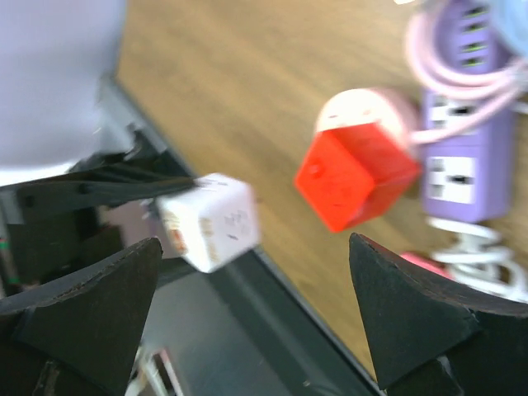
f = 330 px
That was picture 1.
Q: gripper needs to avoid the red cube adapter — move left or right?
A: left
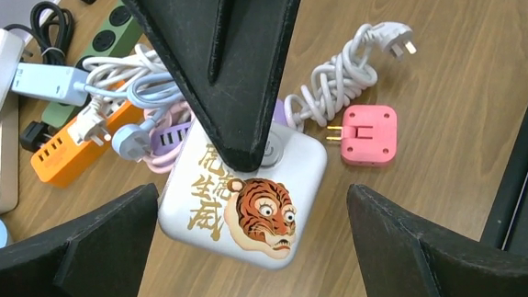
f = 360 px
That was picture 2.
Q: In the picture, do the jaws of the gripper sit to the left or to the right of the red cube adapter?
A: left
